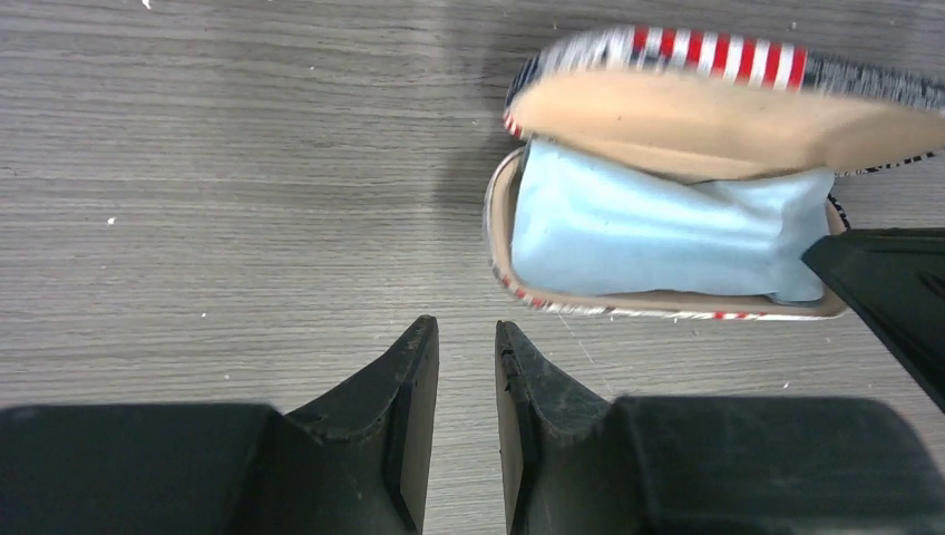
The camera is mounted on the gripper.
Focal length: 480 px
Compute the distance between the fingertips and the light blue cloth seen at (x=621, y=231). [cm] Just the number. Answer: 6.9
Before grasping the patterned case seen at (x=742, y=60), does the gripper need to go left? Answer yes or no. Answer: No
